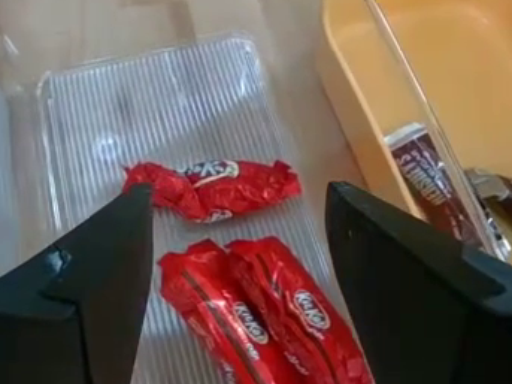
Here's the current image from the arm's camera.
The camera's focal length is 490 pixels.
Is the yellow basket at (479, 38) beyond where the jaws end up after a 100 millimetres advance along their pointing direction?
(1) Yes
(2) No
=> 1
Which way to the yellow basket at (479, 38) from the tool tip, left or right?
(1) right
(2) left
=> 1
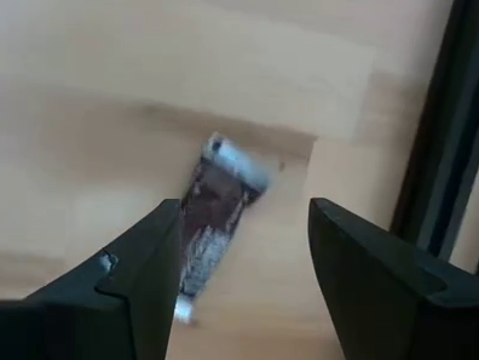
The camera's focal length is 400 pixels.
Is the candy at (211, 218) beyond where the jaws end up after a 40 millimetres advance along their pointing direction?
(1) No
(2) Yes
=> 2
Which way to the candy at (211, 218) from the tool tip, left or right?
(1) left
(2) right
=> 1
